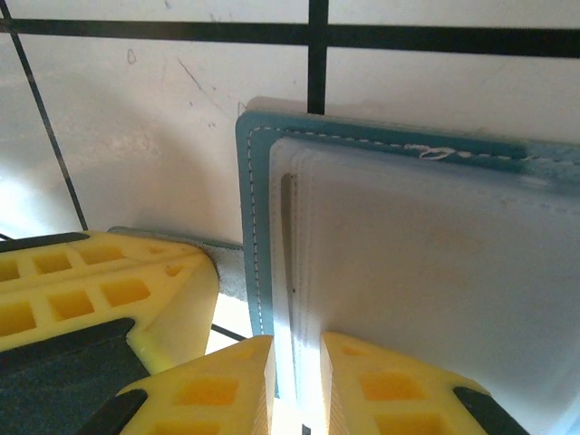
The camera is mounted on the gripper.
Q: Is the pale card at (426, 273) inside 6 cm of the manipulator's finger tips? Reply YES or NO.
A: YES.
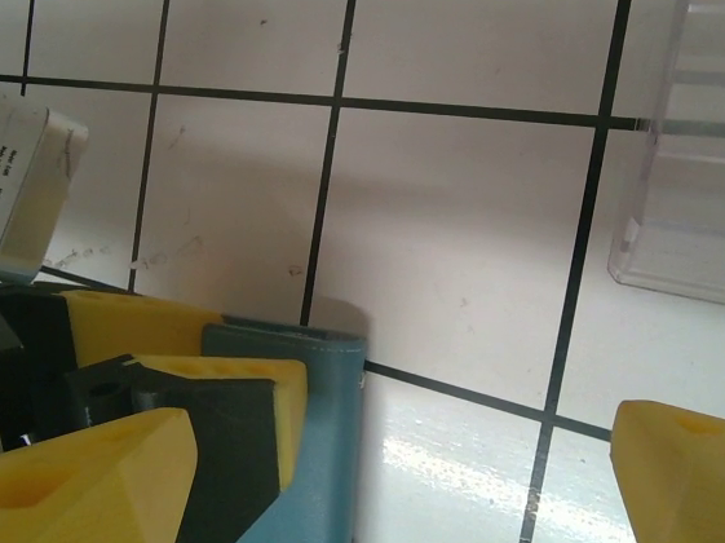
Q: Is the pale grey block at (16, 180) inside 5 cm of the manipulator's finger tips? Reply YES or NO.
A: NO.
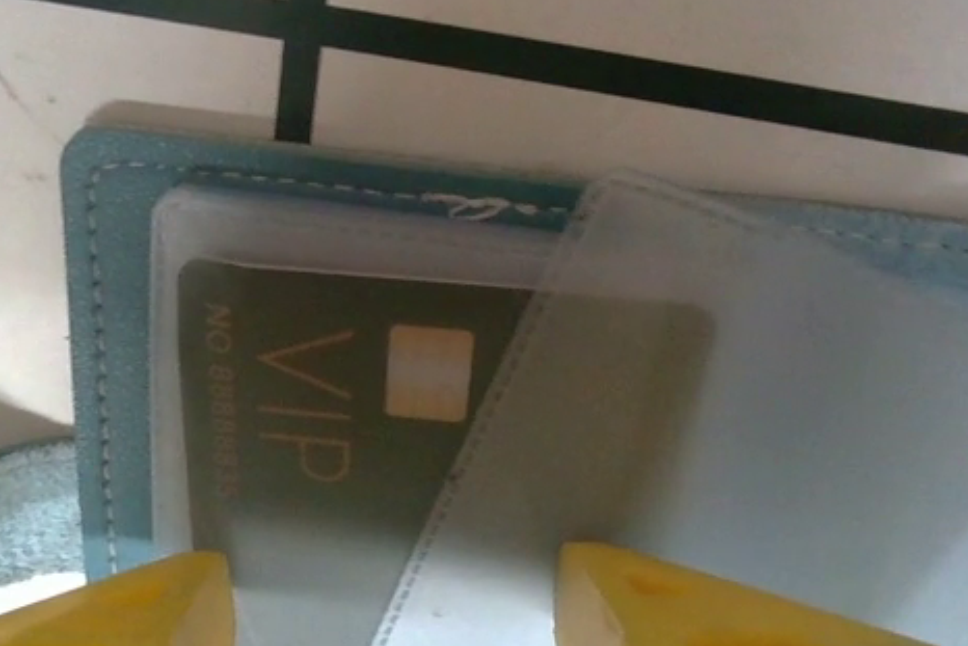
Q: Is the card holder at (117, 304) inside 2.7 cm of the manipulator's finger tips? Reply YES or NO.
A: NO.
